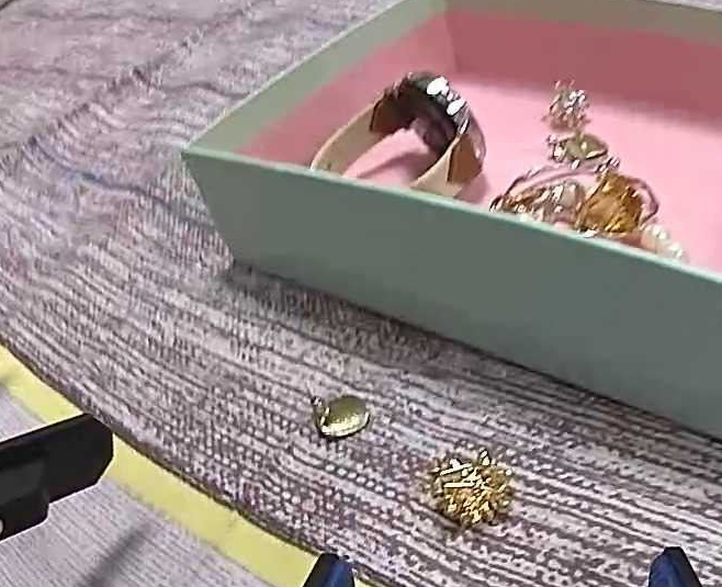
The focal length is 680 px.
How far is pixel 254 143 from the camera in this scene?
22.8 centimetres

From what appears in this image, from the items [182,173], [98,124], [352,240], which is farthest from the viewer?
[98,124]

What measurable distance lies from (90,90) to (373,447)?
0.316 m

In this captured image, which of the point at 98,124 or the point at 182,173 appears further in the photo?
the point at 98,124

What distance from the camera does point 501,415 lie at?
0.525 feet

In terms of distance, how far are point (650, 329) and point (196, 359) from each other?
134 millimetres

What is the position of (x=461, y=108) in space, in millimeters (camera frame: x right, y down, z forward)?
(31, -61, 214)

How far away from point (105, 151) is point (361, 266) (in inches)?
7.58

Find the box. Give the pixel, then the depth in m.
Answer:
(529, 300), 0.149 m

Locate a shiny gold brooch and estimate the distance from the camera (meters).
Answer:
(469, 488), 0.145 meters

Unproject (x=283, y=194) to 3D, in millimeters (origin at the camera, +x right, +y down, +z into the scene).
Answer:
(-22, -27, 186)

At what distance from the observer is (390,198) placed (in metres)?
0.156

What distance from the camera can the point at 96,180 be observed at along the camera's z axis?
295 mm

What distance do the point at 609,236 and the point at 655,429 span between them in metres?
0.062

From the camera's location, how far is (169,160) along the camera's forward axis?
0.286 meters

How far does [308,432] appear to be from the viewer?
0.172 meters

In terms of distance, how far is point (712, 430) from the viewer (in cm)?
13.6

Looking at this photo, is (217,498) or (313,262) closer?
(217,498)

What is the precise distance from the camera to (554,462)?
14.6cm
